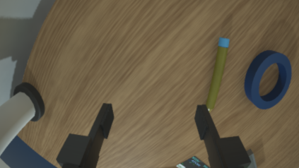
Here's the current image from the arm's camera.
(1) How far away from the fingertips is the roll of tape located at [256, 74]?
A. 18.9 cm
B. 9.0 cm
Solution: A
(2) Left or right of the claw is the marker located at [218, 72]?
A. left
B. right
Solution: B
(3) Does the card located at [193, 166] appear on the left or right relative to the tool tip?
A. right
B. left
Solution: A
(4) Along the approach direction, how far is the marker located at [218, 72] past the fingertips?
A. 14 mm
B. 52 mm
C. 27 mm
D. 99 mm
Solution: D
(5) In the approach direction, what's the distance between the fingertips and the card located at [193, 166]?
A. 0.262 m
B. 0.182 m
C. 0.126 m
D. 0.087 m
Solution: D
